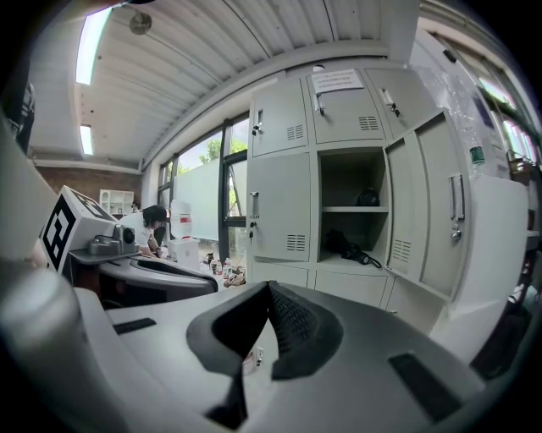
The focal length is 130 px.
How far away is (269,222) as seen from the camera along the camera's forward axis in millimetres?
496

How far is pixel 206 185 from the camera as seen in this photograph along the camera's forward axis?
70.32 inches

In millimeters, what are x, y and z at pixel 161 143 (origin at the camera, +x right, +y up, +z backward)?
(-2266, 1522, -1930)

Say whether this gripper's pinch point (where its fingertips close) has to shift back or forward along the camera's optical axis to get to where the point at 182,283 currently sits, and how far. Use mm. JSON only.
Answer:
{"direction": "back", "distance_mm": 23}

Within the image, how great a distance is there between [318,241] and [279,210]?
0.605 feet

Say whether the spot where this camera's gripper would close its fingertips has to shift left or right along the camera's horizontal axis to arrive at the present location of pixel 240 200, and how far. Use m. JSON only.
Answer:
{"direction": "left", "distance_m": 0.384}

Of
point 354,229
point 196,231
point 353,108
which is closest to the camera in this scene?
point 353,108

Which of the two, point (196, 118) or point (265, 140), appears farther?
point (196, 118)

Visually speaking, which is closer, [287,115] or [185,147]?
[287,115]

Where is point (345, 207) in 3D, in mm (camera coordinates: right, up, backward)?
(278, 35, -436)

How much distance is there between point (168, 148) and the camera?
203.8 centimetres

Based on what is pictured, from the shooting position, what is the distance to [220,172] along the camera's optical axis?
157.4cm

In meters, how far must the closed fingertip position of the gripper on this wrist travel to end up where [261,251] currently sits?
0.413

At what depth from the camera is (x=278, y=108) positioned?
0.491 metres

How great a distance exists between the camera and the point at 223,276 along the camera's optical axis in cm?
133.1

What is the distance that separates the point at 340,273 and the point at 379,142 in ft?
1.587

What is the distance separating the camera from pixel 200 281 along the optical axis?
9.8 centimetres

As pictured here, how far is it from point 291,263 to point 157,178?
3.896 m

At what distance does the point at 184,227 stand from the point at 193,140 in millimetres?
1761

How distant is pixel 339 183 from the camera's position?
0.720m

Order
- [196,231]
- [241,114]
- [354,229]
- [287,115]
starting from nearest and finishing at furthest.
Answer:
[287,115] → [354,229] → [241,114] → [196,231]

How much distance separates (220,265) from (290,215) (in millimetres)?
1324

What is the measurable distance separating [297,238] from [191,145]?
2.657 metres

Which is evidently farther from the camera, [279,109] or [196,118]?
[196,118]

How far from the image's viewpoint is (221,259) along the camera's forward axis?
155.9cm

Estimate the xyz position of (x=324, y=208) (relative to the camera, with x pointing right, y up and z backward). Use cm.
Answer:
(20.6, 3.3, -47.0)

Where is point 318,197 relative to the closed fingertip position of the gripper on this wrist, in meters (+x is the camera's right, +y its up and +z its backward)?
(0.172, 0.122, -0.328)
